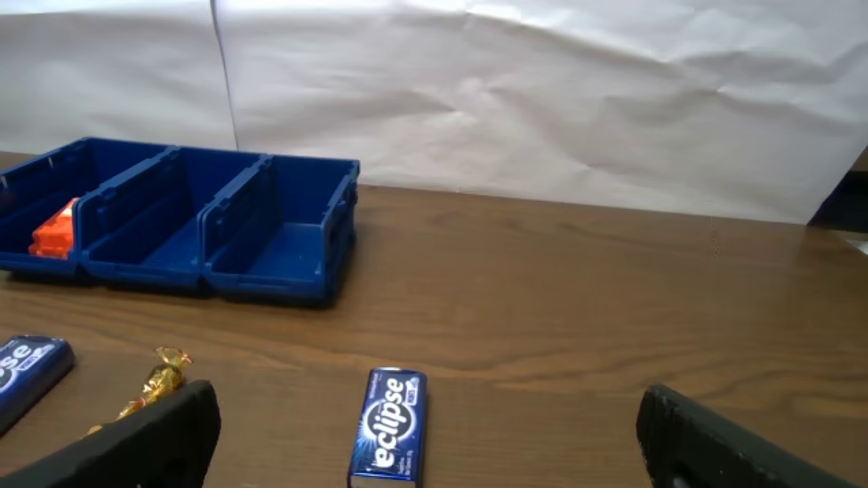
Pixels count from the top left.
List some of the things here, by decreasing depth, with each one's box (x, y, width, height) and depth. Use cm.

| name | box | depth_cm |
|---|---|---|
| blue plastic bin | [202, 156, 157, 145] | 49.5 |
| blue plastic bin | [76, 146, 191, 143] | 41.5 |
| blue plastic bin | [0, 138, 165, 137] | 40.4 |
| gold wrapped candy | [88, 347, 105, 87] | 28.9 |
| blue eclipse mint tin | [347, 367, 80, 121] | 25.0 |

